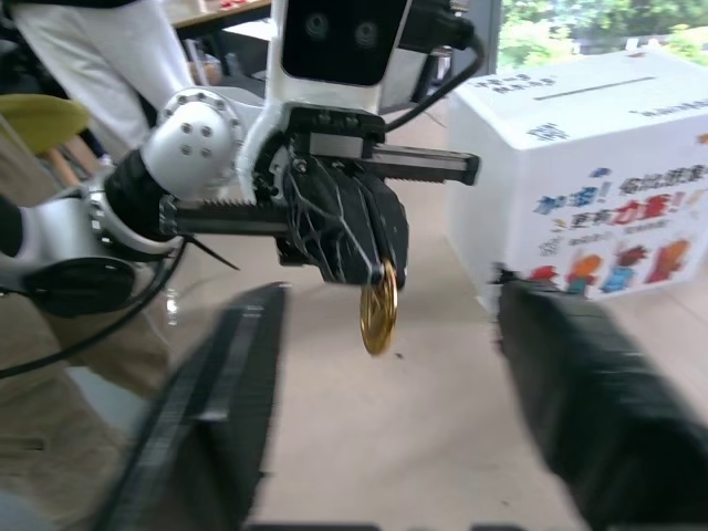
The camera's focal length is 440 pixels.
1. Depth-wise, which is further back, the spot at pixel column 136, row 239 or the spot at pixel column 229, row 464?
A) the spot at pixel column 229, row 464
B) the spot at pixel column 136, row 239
B
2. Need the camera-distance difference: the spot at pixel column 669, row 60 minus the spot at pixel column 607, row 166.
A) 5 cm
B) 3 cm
A
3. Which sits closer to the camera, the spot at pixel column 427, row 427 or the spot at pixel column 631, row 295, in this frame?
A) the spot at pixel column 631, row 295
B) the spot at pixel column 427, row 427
B
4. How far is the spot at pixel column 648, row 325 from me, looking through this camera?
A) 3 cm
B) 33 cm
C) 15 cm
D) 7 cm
B
